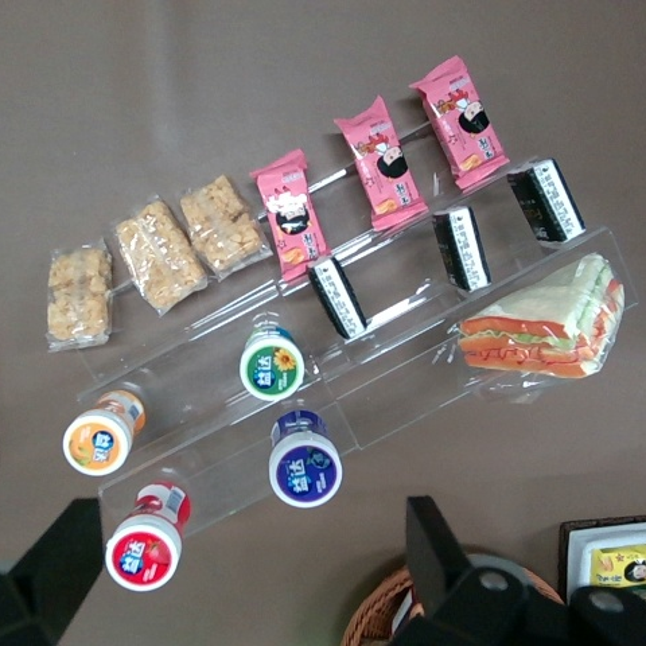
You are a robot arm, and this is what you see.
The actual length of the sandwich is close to 129 millimeters.
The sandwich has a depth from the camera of 371 millimeters.
